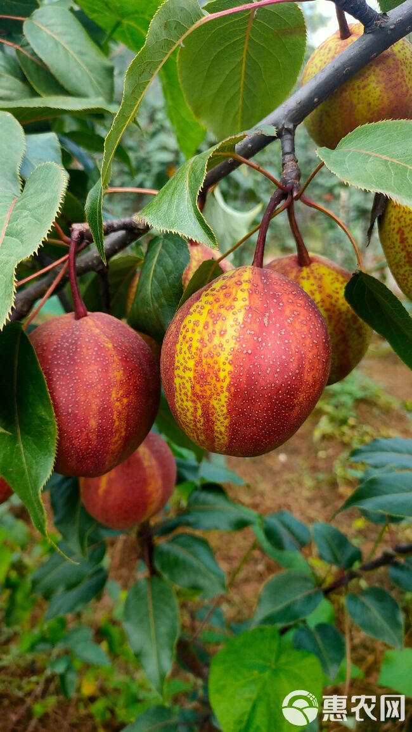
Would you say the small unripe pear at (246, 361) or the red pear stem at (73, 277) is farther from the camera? The red pear stem, by depth.
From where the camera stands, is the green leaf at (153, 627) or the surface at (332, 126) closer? Going with the surface at (332, 126).
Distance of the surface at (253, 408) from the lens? About 10.2 inches.
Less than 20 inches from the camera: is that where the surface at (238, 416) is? yes
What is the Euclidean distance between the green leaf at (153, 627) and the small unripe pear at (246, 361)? approx 11.8 inches
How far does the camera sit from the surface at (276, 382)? Depth: 10.0 inches.
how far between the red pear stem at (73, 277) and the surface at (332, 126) Around 5.8 inches.
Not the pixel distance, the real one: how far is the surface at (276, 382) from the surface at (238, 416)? It comes to 0.8 inches.
